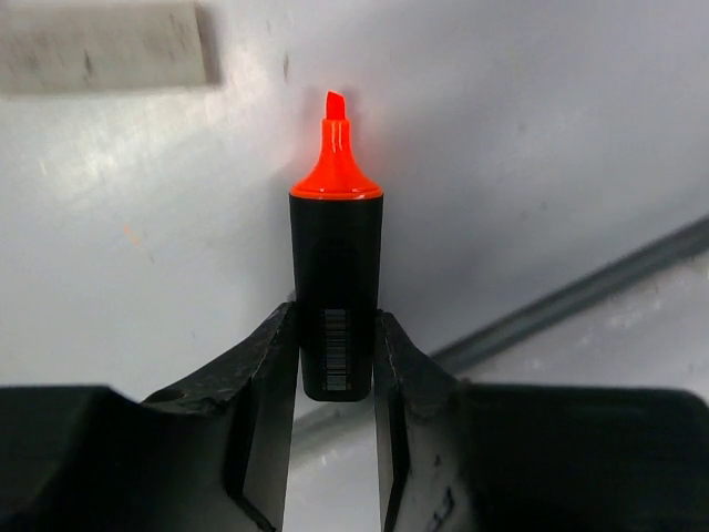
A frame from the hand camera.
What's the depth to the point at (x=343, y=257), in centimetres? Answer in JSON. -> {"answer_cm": 12.8}
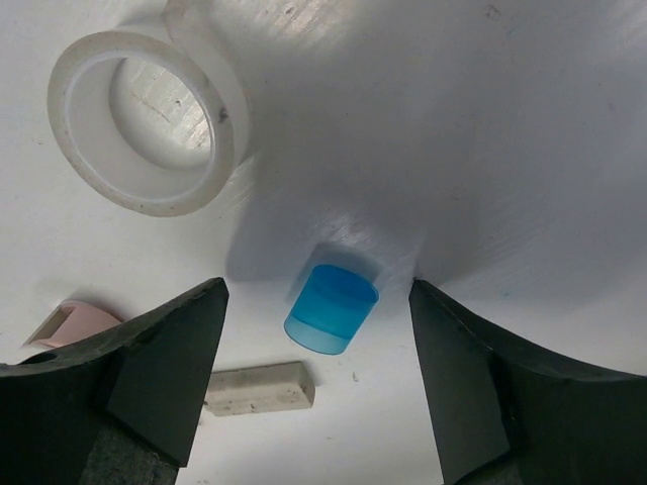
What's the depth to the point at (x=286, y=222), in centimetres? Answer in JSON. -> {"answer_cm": 13.8}
